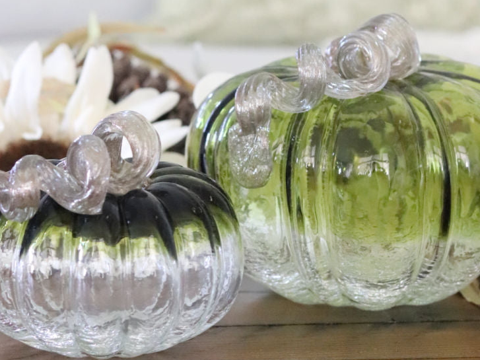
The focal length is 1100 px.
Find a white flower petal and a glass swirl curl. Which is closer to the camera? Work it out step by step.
White flower petal: at (25, 94), depth ≈ 64.6 cm
Glass swirl curl: at (64, 177), depth ≈ 48.2 cm
Comparison: 48.2 < 64.6
Closer: glass swirl curl
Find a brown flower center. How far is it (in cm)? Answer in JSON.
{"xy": [26, 150], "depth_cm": 65.4}
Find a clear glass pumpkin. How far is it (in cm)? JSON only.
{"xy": [113, 270], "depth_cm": 48.0}
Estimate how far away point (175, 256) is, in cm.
49.0
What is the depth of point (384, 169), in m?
0.516
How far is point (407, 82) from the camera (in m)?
0.561
